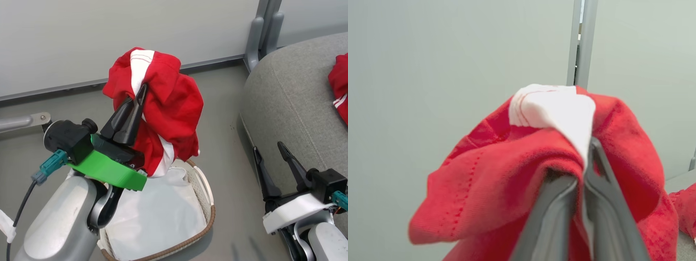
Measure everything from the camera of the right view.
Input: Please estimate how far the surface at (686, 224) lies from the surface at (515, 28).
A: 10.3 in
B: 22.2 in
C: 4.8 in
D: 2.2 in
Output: B
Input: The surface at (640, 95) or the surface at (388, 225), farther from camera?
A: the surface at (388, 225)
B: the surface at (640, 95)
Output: B
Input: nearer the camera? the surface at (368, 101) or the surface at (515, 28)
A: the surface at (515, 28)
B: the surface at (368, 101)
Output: B
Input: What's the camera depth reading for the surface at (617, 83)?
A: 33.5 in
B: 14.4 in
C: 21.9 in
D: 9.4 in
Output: A
